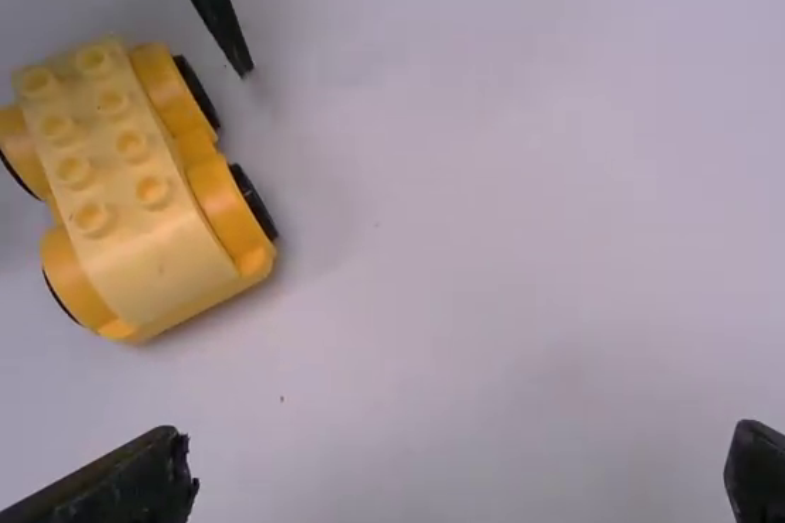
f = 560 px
I need the distance between the fingertips and the paler yellow block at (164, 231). (Unit: millimetres) Tell me briefly. Answer: Approximately 101 mm.
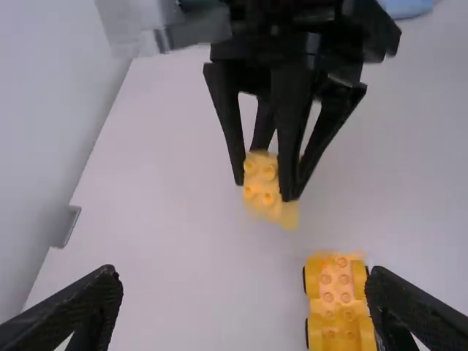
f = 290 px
I need the distance between the fingertips and the yellow studded block at (262, 197). (Unit: millimetres) Tell me briefly. Answer: Approximately 81 mm.
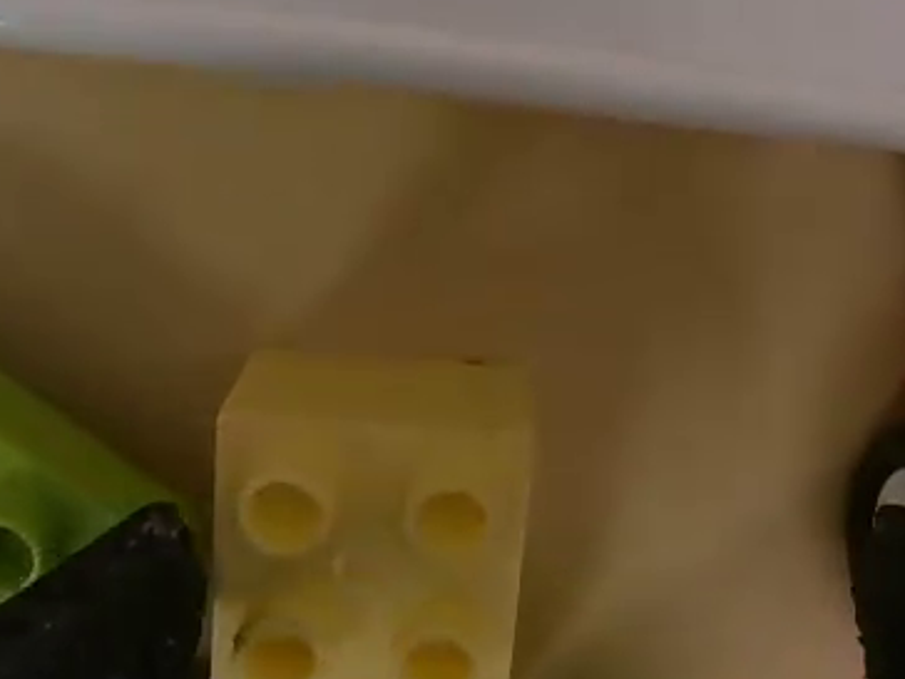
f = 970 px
I need the distance between the fingertips and the pale-yellow plastic brick. (Unit: millimetres) Tell me briefly. Answer: Approximately 17 mm.
